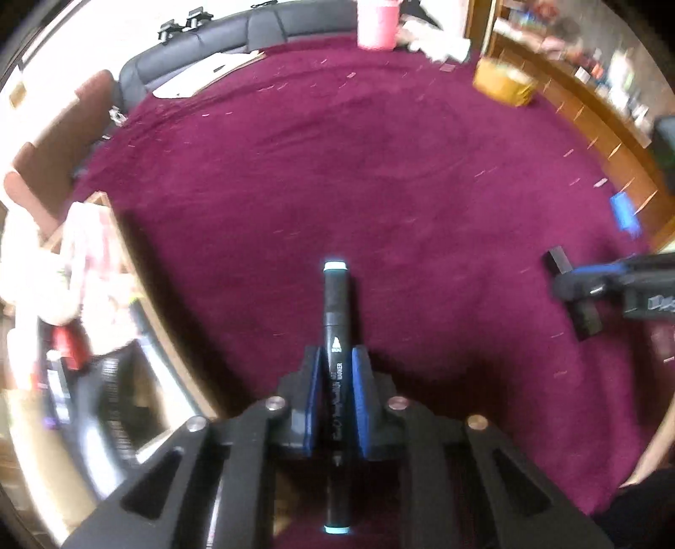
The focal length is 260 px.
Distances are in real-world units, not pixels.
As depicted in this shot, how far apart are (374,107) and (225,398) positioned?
309mm

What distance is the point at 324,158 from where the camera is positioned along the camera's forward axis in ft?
0.671

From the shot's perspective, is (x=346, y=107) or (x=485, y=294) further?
(x=346, y=107)

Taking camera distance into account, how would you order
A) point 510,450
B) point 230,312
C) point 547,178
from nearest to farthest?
point 510,450 < point 230,312 < point 547,178

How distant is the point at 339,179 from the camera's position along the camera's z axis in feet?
0.631

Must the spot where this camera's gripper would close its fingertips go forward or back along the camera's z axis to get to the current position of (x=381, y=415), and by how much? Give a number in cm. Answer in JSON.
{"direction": "back", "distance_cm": 5.6}

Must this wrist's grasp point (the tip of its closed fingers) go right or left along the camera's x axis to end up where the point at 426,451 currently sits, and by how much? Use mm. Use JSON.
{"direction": "right", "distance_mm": 24}

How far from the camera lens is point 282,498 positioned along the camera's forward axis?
99 millimetres

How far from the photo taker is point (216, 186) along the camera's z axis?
0.196 meters

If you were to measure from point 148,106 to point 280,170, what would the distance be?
429 millimetres

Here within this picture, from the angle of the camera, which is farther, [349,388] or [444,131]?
[444,131]

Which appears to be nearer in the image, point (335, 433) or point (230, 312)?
point (335, 433)

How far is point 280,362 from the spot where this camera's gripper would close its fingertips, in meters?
0.032

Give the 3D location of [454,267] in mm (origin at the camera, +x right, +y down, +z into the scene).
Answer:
(78, -11, 158)

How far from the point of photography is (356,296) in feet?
0.498

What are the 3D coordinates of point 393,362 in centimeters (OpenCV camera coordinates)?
(3.1, 4.3, 13.5)

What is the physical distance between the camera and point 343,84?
0.277 meters

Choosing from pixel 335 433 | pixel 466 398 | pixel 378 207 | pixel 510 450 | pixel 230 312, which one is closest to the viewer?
pixel 510 450

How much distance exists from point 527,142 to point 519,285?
0.766ft

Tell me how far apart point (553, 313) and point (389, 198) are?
154 mm

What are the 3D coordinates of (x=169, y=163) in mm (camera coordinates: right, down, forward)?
(-184, -133, 220)

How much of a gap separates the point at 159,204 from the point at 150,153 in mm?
125

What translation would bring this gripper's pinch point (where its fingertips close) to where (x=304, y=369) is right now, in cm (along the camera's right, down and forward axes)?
(-1.2, -0.1, -3.2)

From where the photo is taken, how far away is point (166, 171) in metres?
0.214

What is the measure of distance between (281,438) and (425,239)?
0.488ft

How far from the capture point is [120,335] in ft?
0.366

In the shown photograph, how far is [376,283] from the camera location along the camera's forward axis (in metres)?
0.155
